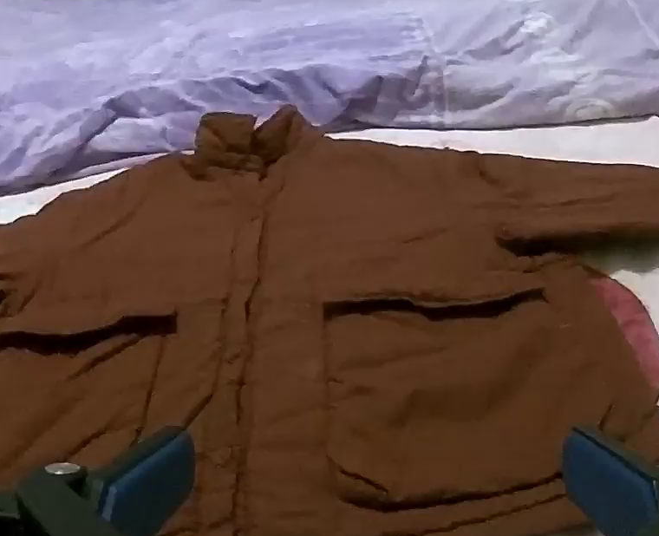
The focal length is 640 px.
Input: Which is further off, the spot at pixel (596,277) or the spot at pixel (547,441)?
Output: the spot at pixel (596,277)
Input: Which is further off, the spot at pixel (431,378) or the spot at pixel (303,277)?
Output: the spot at pixel (303,277)
Input: Which is further off, the spot at pixel (69,429) or the spot at pixel (146,113)?
Output: the spot at pixel (146,113)
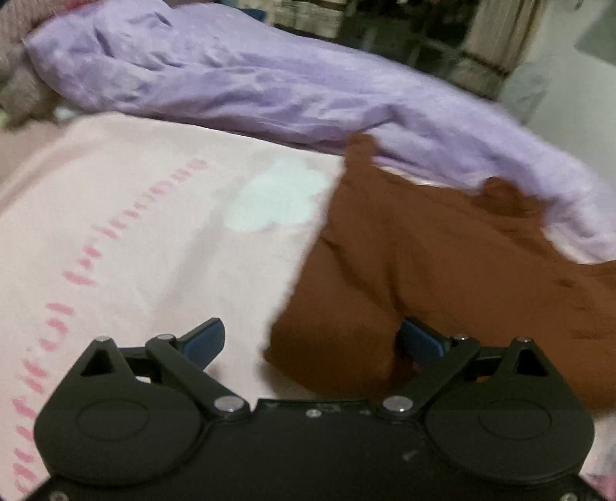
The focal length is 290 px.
Input: Which is further off, the spot at pixel (169,283) or the spot at pixel (471,54)?
Output: the spot at pixel (471,54)
Input: Which is further off, the spot at pixel (379,37) or the spot at pixel (172,365)?
Output: the spot at pixel (379,37)
Input: Which is further off, the spot at pixel (141,413) or the spot at pixel (394,50)?
Output: the spot at pixel (394,50)
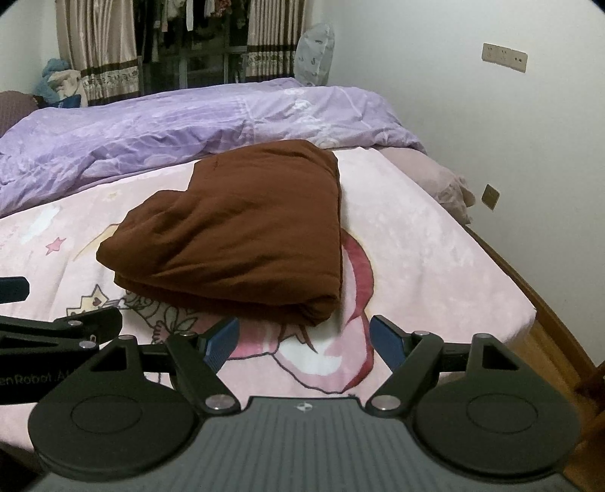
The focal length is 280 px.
Input: Which is further off, the spot at pixel (540,293) or the spot at pixel (384,159)?
Output: the spot at pixel (540,293)
Input: Which is further off, the spot at pixel (317,231) or the spot at pixel (140,274)?
Output: the spot at pixel (317,231)
Input: Which is further off, the spot at pixel (86,204) or the spot at pixel (267,262)?
Output: the spot at pixel (86,204)
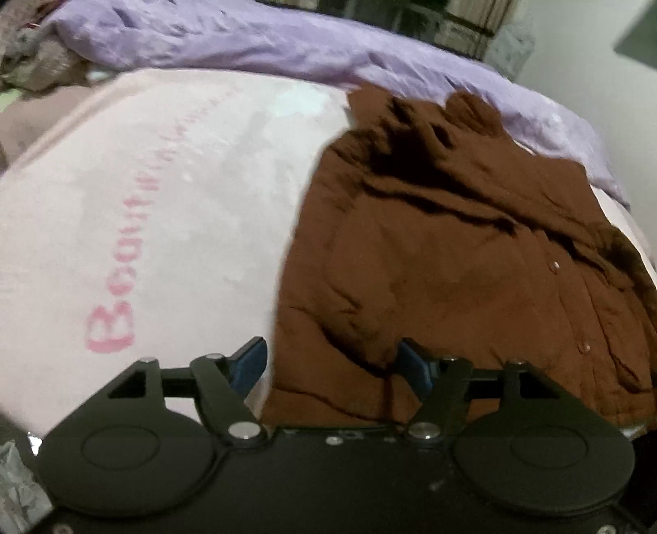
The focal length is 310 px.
Input: Which is further off, the spot at pixel (242,92) or the spot at pixel (454,234)?
Output: the spot at pixel (242,92)
Input: Which is further off, the spot at pixel (524,59) or the spot at pixel (224,261)?
Output: the spot at pixel (524,59)
Input: Which is further off, the spot at pixel (540,141) or the spot at pixel (277,75)?
Output: the spot at pixel (540,141)
